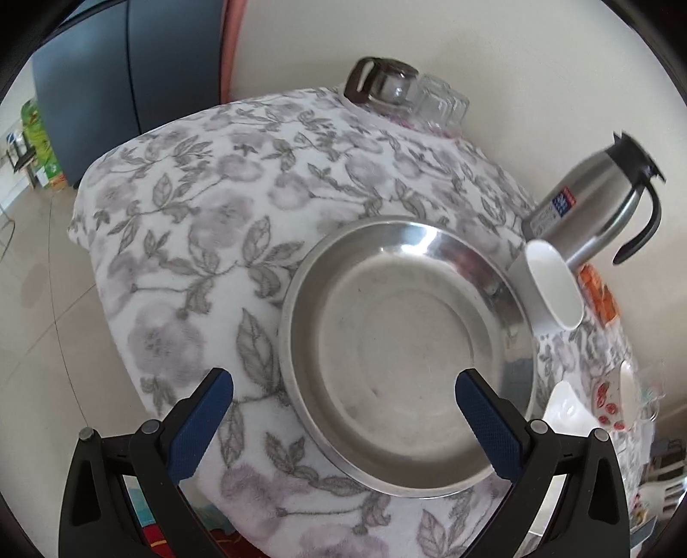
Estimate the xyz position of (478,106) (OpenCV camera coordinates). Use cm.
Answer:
(30.8, -42.8, 42.4)

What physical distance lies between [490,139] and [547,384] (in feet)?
1.712

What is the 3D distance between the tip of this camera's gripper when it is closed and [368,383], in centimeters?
7.1

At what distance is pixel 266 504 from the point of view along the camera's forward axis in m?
0.133

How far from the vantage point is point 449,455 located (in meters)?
0.175

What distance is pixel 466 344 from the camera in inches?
8.95

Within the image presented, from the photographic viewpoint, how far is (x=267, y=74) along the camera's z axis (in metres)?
0.789

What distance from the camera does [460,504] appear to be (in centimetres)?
15.5

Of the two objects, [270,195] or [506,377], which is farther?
[270,195]

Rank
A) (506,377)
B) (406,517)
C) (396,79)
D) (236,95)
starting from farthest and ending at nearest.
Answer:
(236,95)
(396,79)
(506,377)
(406,517)

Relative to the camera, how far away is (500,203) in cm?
37.1

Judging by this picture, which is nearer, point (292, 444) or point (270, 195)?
point (292, 444)

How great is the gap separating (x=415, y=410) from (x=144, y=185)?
0.365 meters

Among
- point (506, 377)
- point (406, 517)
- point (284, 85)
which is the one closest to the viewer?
point (406, 517)

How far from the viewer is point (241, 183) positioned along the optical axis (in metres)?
0.253

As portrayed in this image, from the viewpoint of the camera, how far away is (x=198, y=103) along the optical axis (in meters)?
0.856

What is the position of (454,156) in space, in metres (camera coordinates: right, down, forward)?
(0.206, -0.257, 0.406)

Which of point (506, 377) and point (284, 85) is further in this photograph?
point (284, 85)

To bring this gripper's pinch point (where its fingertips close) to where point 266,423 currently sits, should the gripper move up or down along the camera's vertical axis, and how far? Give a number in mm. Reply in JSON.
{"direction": "down", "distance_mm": 53}

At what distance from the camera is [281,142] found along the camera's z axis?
0.302 metres

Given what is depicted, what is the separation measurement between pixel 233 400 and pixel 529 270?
0.926ft

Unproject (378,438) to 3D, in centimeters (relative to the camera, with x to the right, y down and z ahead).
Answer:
(2.6, 10.5, 17.3)

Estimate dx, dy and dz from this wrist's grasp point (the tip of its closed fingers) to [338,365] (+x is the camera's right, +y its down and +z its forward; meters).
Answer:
(-0.003, 0.018, 0.062)

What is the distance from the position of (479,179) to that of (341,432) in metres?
0.449

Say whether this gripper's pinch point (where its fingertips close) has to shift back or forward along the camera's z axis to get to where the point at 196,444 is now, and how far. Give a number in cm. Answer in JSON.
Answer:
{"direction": "back", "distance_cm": 6.2}

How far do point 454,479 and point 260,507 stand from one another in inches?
5.40

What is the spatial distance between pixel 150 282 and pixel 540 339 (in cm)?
42.3
